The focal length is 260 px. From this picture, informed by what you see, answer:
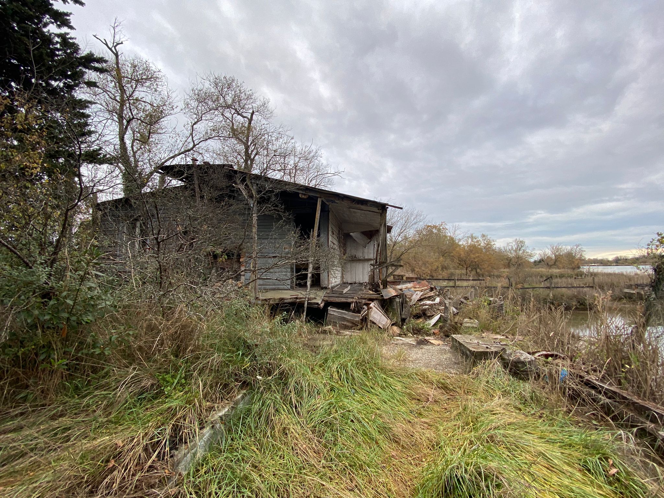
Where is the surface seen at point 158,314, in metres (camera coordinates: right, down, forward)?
(-1.84, 0.69, 2.78)

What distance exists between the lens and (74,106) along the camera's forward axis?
5660mm

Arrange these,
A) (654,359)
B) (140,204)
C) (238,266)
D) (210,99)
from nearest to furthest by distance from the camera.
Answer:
(654,359)
(140,204)
(238,266)
(210,99)

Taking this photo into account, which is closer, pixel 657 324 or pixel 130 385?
pixel 130 385

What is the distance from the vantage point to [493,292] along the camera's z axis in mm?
10727

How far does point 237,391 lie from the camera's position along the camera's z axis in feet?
8.50

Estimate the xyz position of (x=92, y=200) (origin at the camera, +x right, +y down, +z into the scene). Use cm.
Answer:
(-258, -52, 282)

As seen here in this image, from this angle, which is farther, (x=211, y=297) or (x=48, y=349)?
(x=211, y=297)

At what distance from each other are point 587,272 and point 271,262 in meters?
25.0

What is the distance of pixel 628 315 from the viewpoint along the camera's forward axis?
353cm

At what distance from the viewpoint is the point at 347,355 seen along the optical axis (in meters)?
3.65

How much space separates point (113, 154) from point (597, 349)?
30.6 feet

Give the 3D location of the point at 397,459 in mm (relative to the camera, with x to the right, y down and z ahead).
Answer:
(558, 1789, 2227)

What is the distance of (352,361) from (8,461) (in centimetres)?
297

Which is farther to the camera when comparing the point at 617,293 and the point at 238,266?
the point at 617,293

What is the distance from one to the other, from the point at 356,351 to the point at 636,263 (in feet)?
21.7

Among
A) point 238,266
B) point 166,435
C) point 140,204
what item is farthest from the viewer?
point 238,266

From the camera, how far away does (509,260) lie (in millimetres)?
32781

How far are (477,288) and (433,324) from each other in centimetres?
759

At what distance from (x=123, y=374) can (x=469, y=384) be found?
3849 millimetres

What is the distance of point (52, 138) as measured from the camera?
16.8 ft

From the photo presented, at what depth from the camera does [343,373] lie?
10.7 ft

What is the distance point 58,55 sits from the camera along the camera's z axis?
20.8 ft
